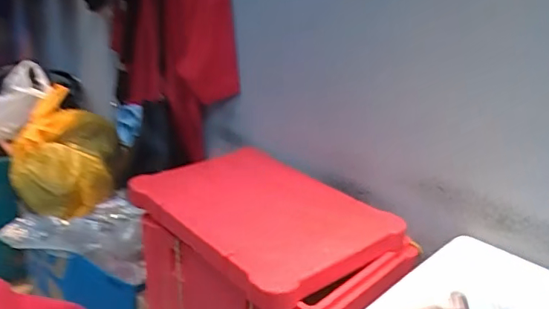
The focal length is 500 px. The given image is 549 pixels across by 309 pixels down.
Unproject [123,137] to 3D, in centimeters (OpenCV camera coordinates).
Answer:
(-37.9, -4.2, 126.9)

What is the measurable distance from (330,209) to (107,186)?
677 millimetres

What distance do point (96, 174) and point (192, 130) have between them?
0.354 metres

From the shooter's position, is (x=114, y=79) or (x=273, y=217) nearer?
(x=273, y=217)

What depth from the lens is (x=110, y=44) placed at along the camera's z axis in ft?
4.126

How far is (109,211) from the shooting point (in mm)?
1214

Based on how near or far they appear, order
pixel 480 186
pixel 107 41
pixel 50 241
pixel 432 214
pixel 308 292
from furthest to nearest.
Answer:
pixel 107 41 → pixel 50 241 → pixel 432 214 → pixel 480 186 → pixel 308 292

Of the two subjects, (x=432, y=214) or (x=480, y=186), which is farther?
(x=432, y=214)

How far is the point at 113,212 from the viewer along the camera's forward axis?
3.981 ft

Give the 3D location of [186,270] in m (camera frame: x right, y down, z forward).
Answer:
(-0.143, 0.188, 0.815)

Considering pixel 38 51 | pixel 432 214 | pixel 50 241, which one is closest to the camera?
pixel 432 214

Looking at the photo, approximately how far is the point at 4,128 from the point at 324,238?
1.026m

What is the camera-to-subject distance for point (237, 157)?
97.2 centimetres

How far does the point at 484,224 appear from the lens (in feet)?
2.498

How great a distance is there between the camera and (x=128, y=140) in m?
1.261

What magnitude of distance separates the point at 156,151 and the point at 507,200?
0.767m

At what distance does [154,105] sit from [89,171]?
0.838 feet

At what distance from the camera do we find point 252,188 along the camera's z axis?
86.2cm

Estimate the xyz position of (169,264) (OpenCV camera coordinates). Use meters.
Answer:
(-0.177, 0.187, 0.854)

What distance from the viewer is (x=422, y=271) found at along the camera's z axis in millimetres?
709

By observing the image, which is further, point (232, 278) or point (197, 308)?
point (197, 308)

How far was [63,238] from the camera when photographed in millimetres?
1122

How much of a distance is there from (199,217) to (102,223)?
475 millimetres
